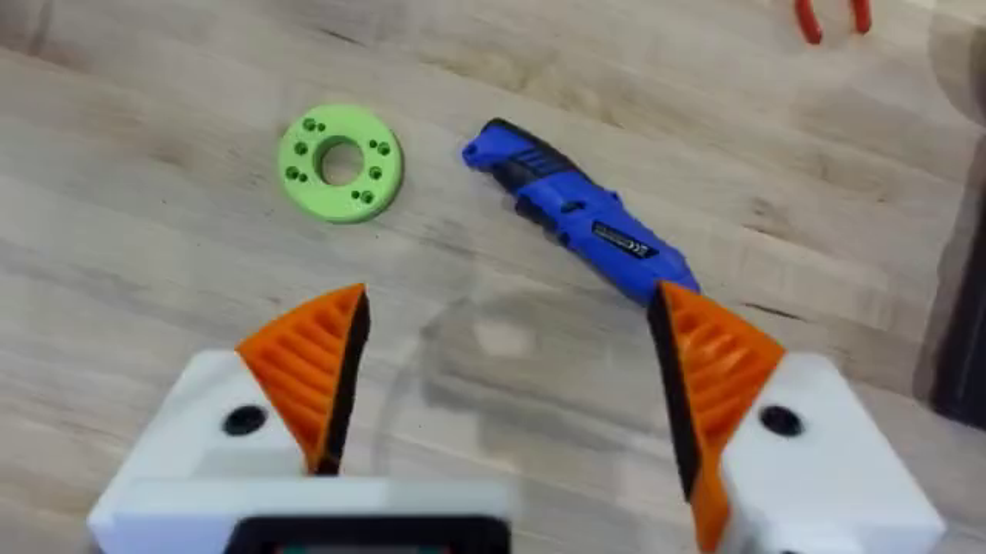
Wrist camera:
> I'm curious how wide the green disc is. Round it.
Around 9 cm
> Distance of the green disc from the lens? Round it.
Around 42 cm
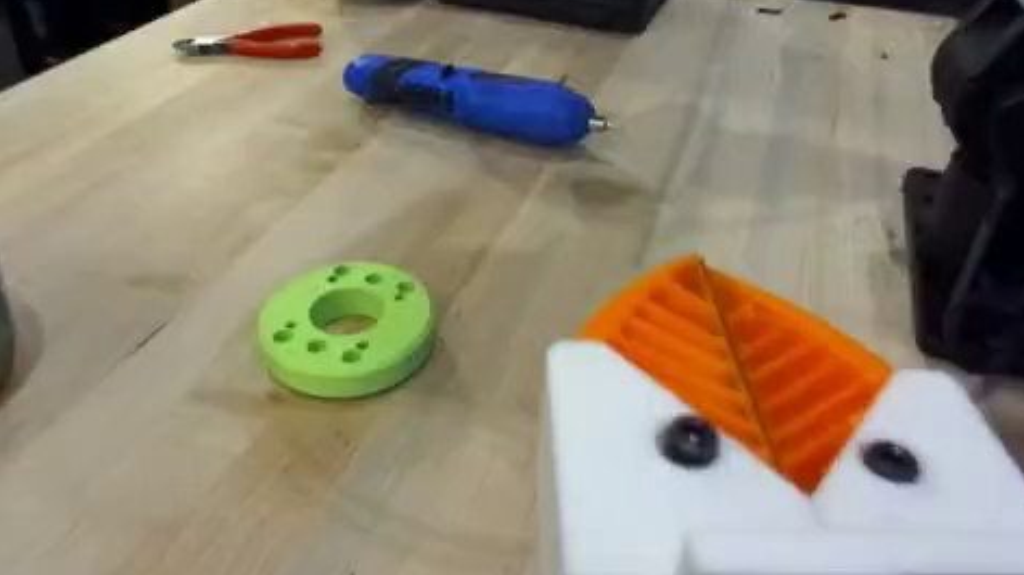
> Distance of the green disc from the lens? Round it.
Around 42 cm
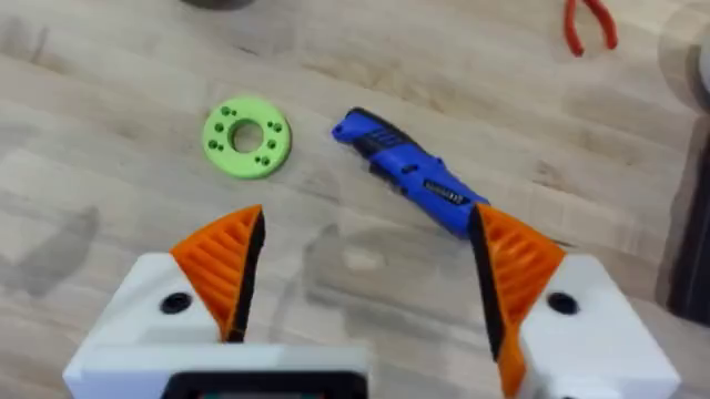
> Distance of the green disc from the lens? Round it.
Around 43 cm
